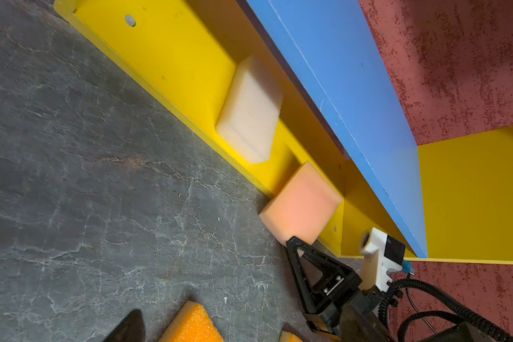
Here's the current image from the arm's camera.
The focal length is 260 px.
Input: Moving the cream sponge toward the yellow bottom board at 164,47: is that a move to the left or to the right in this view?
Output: Left.
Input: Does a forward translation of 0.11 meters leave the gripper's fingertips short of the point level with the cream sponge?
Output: Yep.
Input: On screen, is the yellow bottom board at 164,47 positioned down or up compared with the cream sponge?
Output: Up.
